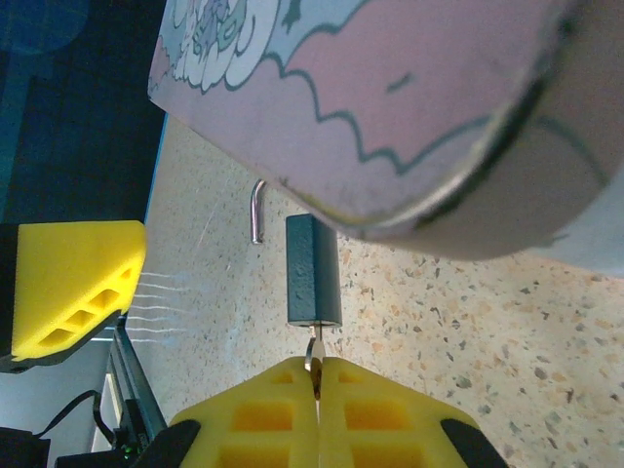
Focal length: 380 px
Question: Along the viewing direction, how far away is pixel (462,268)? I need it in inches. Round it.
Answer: approximately 4 inches

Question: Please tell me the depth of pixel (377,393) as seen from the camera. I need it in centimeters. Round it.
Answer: approximately 7 centimeters

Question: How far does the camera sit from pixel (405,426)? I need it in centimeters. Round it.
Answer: approximately 7 centimeters

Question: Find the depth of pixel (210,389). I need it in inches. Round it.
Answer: approximately 10 inches

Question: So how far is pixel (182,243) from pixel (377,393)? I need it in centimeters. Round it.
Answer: approximately 32 centimeters

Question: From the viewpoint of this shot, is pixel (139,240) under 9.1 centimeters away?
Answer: no

